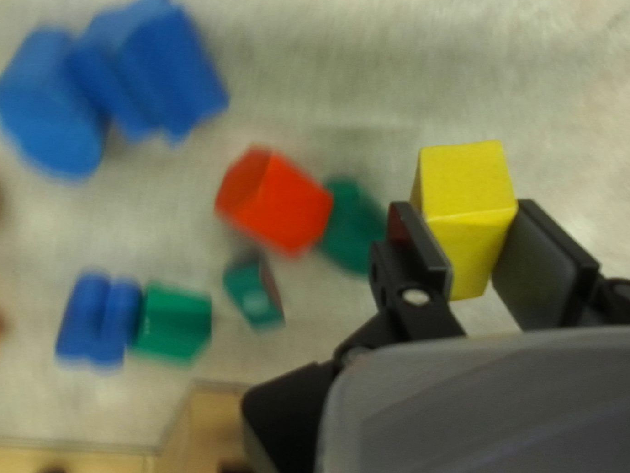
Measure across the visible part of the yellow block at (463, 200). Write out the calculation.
Actual size ≈ 4.9 cm
Edges: (448, 145), (486, 285)
Size in the image = √((486 − 448)² + (285 − 145)²) = 145 px
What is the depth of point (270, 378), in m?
0.387
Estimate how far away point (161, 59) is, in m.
0.163
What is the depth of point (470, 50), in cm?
19.6
